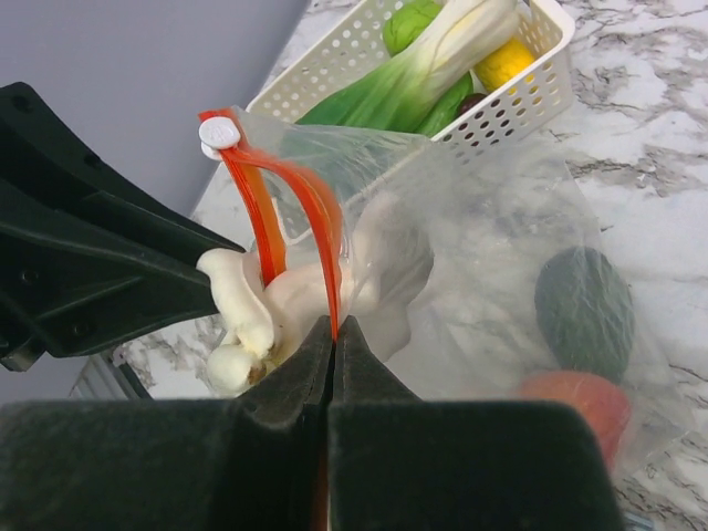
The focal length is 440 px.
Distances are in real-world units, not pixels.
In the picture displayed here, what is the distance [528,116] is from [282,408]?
0.374 m

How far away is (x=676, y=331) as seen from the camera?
29.7 centimetres

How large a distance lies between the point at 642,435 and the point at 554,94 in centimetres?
26.8

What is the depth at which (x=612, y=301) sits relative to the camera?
321 mm

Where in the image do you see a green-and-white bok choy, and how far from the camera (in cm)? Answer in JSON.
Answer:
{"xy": [443, 61], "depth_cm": 35.5}

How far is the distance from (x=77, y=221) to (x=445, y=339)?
0.938 feet

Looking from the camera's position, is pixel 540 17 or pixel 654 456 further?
pixel 540 17

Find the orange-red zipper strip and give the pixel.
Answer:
(323,221)

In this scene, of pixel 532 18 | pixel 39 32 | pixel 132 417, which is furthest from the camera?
pixel 39 32

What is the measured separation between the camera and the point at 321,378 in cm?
9.0

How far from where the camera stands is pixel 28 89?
178 millimetres

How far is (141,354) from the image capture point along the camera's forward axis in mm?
623

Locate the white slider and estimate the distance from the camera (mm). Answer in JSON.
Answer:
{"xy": [218, 133], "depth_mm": 147}

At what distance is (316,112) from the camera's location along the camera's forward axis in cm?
39.8

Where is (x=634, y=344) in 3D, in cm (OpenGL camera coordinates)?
(19.8, -5.5, -30.7)

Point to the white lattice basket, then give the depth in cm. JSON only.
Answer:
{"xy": [333, 56], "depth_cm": 48.1}

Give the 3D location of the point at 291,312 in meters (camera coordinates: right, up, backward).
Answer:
(-0.023, -0.016, -0.156)

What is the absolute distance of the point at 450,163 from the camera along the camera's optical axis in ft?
1.272

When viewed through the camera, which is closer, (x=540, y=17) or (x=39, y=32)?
(x=540, y=17)

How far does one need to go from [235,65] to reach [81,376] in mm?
549

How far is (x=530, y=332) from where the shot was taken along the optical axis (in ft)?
1.140
